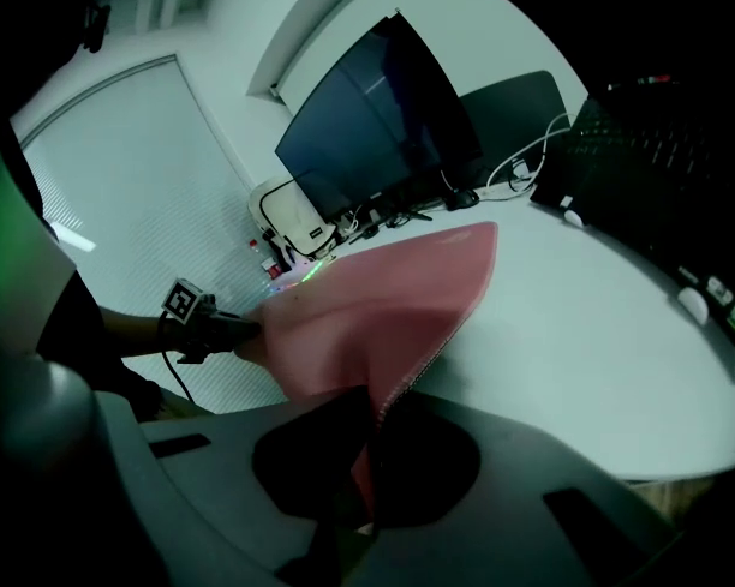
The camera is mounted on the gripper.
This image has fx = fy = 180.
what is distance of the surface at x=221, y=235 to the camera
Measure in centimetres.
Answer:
The camera is 63.7cm from the surface at x=221, y=235.
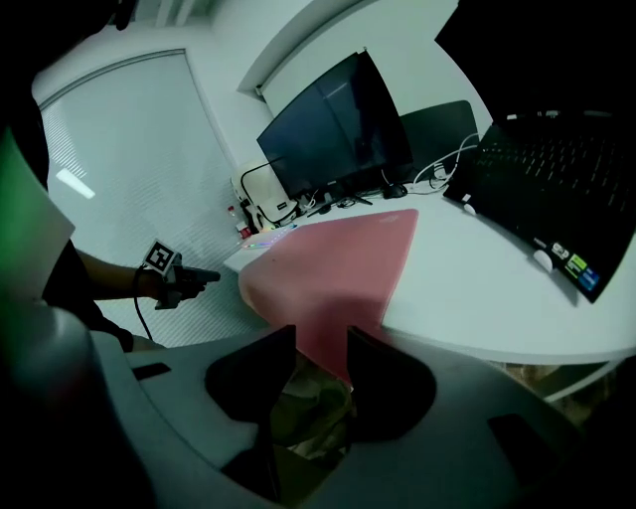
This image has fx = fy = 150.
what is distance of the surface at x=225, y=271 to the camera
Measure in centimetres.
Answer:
The camera is 74.5cm from the surface at x=225, y=271.
